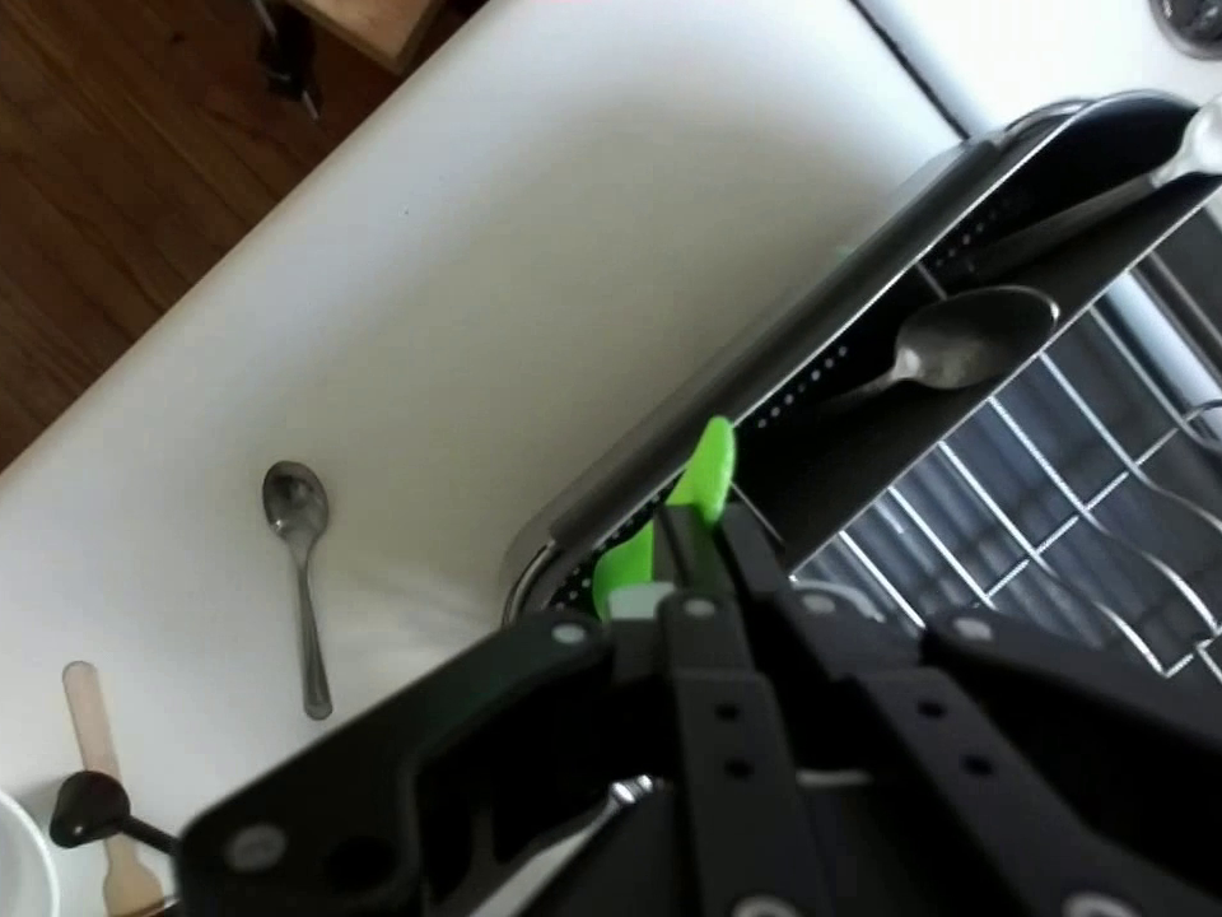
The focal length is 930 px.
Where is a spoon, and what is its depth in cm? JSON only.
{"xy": [290, 492], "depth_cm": 43.9}
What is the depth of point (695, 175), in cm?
45.0
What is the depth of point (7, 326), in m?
1.328
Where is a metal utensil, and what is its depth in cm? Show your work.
Position in the image: (969, 339)
Edges: (921, 309), (944, 389)
Size in pixels = sqrt((944 - 921)**2 + (389 - 309)**2) = 83 px
Real size ~ 3.0 cm
Depth = focal length * real size / size in pixels = 930 * 3.0 / 83 = 33.6 cm
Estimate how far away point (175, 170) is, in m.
1.320
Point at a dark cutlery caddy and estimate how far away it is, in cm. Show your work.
Position in the image: (816, 466)
Edges: (793, 302), (927, 451)
Size in pixels = sqrt((927 - 793)**2 + (451 - 302)**2) = 200 px
Real size ~ 6.8 cm
Depth = focal length * real size / size in pixels = 930 * 6.8 / 200 = 31.6 cm
